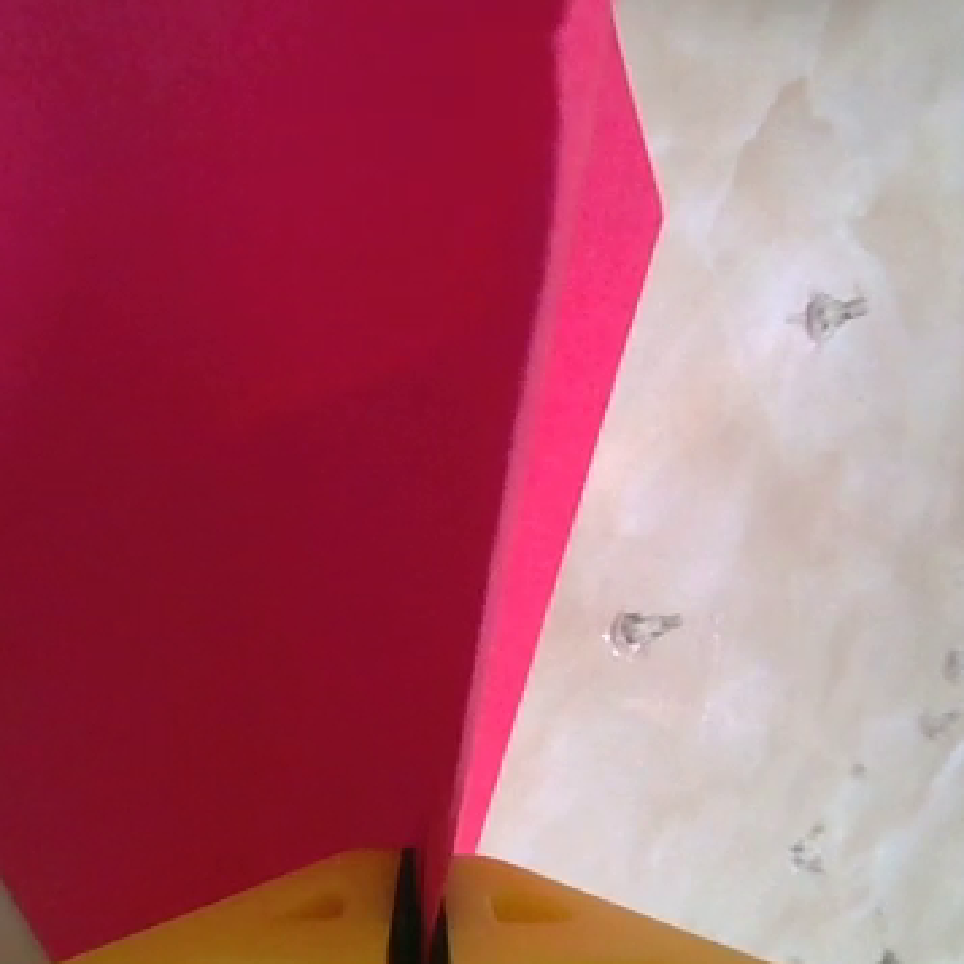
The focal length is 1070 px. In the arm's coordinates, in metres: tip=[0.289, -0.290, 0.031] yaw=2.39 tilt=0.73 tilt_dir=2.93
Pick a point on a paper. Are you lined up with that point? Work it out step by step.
Paper: at (163, 400)
Where the gripper would land, going straight down: (330, 847)
Offset right in the picture ≈ -0.017 m
Offset up in the picture ≈ 0.044 m
Picture right, in the arm's axes = (cos(yaw), sin(yaw)) = (cos(2.39), sin(2.39)) = (-0.731, 0.683)
Picture up, in the arm's axes = (-sin(yaw), cos(yaw)) = (-0.683, -0.731)
Move = offset right × picture right + offset up × picture up = -0.017 × (-0.731, 0.683) + 0.044 × (-0.683, -0.731) = (-0.018, -0.044) m
New position = tip + move = (0.289, -0.290) + (-0.018, -0.044) = (0.271, -0.334) m
Distance to move = √((-0.018)² + (-0.044)²) = 0.048 m
Lined up (within 0.02 m)? 0.048 ≥ 0.02, so no
